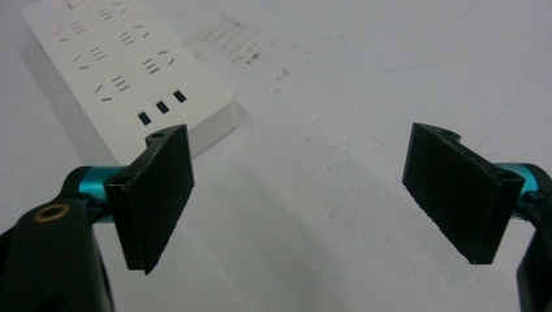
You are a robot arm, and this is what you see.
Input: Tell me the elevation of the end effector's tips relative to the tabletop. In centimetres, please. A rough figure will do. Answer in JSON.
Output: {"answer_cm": 8}
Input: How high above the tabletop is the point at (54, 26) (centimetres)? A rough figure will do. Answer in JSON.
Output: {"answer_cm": 3}
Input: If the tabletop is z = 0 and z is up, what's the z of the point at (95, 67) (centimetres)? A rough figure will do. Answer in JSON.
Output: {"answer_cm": 3}
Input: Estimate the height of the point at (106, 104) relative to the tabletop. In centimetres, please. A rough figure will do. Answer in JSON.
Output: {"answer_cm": 3}
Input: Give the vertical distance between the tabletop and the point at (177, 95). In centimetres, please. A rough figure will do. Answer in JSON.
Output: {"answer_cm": 3}
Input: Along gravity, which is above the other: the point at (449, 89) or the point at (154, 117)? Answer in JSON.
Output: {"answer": "point at (154, 117)"}
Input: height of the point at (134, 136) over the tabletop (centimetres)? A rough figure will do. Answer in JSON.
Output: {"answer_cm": 3}
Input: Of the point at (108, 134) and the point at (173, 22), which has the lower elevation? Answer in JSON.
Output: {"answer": "point at (173, 22)"}
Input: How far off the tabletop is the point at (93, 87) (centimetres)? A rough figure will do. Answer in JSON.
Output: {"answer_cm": 3}
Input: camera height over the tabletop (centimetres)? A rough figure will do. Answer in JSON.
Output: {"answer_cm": 18}
